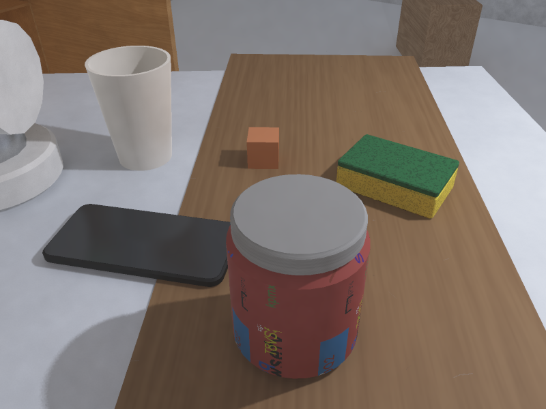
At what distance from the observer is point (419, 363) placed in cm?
32.3

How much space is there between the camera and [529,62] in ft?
8.131

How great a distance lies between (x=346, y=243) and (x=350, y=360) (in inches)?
4.10

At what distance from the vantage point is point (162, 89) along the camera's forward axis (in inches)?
18.46

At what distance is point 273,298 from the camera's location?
0.270 m

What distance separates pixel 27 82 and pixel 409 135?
0.391 m

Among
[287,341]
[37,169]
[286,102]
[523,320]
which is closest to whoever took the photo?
[287,341]

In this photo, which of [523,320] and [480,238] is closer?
[523,320]

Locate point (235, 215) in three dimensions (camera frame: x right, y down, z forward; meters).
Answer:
(-0.021, 0.006, 0.279)

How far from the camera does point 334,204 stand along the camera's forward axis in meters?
0.288

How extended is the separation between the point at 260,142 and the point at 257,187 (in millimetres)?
197

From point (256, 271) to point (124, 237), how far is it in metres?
0.183

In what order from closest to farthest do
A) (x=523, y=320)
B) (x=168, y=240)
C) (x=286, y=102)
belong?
(x=523, y=320)
(x=168, y=240)
(x=286, y=102)

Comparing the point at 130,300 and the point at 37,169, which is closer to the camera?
the point at 130,300

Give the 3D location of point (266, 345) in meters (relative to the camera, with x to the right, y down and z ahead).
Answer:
(-0.004, 0.083, 0.296)

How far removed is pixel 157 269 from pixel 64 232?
0.096m

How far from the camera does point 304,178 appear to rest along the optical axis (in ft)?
1.012

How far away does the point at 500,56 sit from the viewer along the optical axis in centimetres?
254.0

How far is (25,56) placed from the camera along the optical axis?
1.470ft

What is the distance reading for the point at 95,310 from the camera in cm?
36.3

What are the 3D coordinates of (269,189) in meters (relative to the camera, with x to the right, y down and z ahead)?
(-0.002, -0.009, 0.299)

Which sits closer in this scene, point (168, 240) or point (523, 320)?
point (523, 320)

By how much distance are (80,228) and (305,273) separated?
242 millimetres
